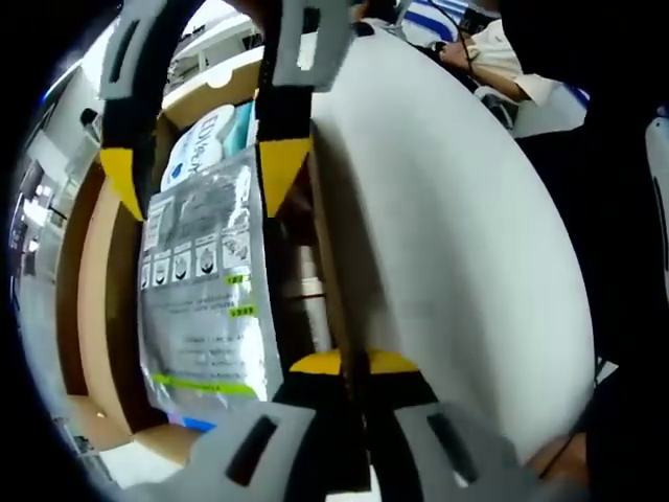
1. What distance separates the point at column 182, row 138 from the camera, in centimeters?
14.8 cm
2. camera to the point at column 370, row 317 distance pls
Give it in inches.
6.0 in
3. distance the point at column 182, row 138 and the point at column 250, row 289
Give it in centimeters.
18.3 cm
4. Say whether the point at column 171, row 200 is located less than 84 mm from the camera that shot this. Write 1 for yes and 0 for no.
0
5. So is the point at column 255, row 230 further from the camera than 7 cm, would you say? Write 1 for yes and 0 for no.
1
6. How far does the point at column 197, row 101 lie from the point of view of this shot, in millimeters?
143 mm
